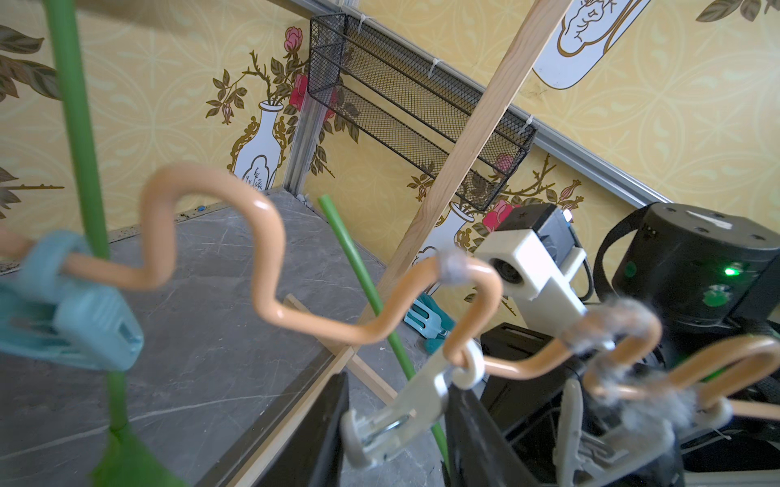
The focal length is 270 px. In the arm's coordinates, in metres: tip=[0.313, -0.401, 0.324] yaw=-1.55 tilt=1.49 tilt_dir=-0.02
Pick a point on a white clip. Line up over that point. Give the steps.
White clip: at (399, 425)
Spot straight below the gripper: (392, 389)
Gap right in the image ≈ 0.004 m
Gap up in the image ≈ -0.009 m
Image right, in the arm's axes = (cos(yaw), sin(yaw)) = (cos(-1.55), sin(-1.55)) = (0.021, -1.000)
Image up, in the arm's axes = (-sin(yaw), cos(yaw)) = (1.000, 0.021)
Move = gap right × image right + gap up × image up = 0.004 × (0.021, -1.000) + (-0.009) × (1.000, 0.021) = (-0.009, -0.004) m
Goal = tip + move = (0.313, -0.401) + (-0.009, -0.004) = (0.304, -0.405) m
Length of the move = √((-0.009)² + (-0.004)²) = 0.010 m
Lined up before the move (within 0.02 m)? 0.010 < 0.02, so yes
